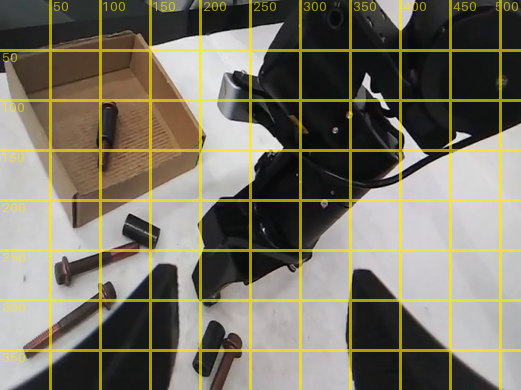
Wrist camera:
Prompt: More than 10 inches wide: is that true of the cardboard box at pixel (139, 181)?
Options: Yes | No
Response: No

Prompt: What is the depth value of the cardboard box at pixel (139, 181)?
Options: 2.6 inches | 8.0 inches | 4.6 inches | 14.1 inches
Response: 14.1 inches

